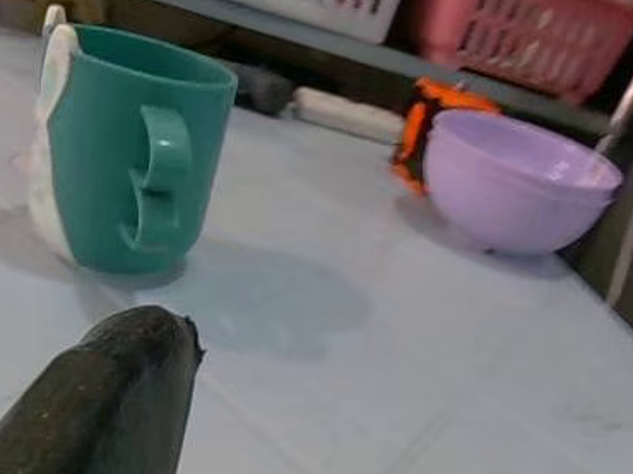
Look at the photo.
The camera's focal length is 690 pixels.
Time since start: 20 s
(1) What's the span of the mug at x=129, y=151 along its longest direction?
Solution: 11.0 cm
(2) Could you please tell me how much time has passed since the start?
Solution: 20 seconds have passed since the start.
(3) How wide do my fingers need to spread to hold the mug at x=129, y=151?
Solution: 7.4 cm
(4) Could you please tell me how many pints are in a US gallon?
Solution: 8 pints
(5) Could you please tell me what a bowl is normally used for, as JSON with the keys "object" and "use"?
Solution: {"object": "bowl", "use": "holding food or liquids"}
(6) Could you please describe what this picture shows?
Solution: A teal mug and a light purple bowl sit on a pale surface, with an orange and black object and plastic baskets behind them and a dark gripper tip in the foreground.
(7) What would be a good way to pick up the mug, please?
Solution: Grip it gently by its handle.
